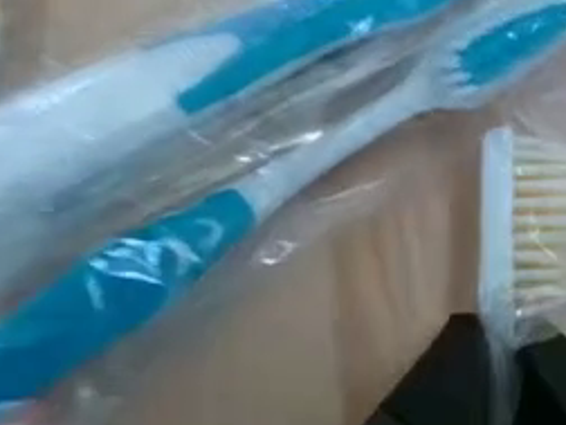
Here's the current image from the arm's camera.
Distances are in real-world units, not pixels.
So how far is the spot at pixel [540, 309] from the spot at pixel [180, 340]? The 3D distance between the spot at pixel [540, 309] and the spot at pixel [180, 340] comes to 4.9cm.
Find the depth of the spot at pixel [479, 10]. The camera is separated from the spot at pixel [479, 10] by 11.0cm.
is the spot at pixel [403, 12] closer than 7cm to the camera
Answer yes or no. no
